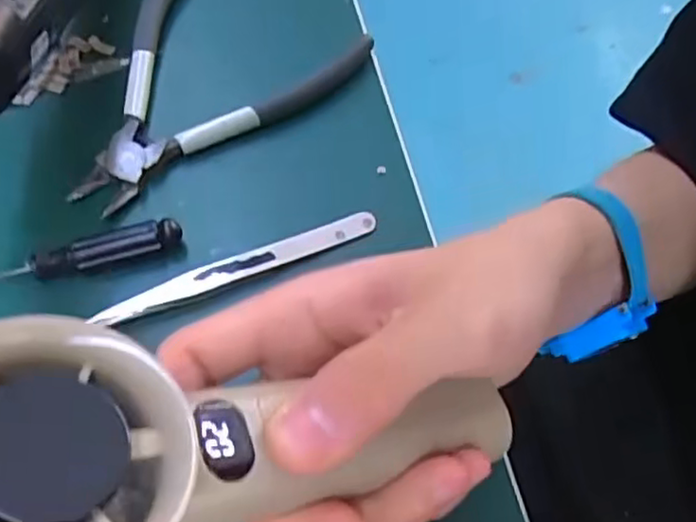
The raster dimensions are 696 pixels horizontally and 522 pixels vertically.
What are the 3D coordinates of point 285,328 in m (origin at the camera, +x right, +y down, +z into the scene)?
(-0.018, 0.019, 0.184)

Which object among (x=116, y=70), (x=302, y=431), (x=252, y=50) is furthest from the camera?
(x=252, y=50)

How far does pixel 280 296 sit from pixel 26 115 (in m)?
0.19

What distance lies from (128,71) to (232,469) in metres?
0.23

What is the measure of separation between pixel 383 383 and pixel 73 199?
18.4cm

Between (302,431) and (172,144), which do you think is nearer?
(302,431)

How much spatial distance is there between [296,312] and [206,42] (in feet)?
1.90

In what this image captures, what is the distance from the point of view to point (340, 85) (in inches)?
12.79

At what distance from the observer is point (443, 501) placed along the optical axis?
7.00 inches

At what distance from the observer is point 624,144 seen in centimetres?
219.7

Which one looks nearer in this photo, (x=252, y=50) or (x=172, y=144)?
(x=172, y=144)

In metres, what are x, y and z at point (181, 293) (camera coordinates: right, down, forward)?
(-0.068, 0.013, 0.264)

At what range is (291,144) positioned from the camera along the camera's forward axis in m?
0.33

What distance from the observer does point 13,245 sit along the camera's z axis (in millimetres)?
274

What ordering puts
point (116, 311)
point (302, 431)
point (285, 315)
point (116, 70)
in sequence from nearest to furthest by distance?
point (302, 431) → point (285, 315) → point (116, 311) → point (116, 70)

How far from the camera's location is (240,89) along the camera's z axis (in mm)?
771

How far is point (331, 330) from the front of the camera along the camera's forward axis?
184mm

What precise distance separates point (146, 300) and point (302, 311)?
102 millimetres

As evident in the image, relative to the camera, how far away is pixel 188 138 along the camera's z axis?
293mm

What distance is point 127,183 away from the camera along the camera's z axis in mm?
288

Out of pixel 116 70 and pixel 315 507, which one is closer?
pixel 315 507

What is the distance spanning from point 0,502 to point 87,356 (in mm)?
38

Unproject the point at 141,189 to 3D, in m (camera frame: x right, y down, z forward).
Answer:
(-0.092, -0.031, 0.290)
